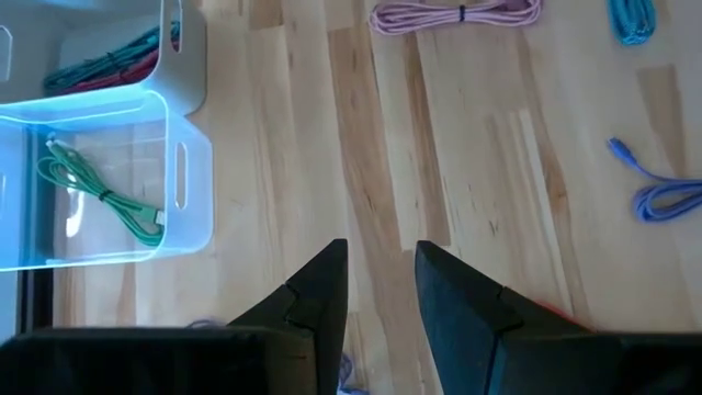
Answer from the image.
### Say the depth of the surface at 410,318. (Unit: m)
approx. 0.311 m

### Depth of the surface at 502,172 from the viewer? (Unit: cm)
approx. 31.7 cm

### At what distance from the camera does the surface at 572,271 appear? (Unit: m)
approx. 0.297 m

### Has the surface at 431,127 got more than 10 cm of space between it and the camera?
yes

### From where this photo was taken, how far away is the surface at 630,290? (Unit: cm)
approx. 28.8 cm

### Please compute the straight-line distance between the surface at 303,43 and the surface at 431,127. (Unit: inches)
approx. 6.3 in

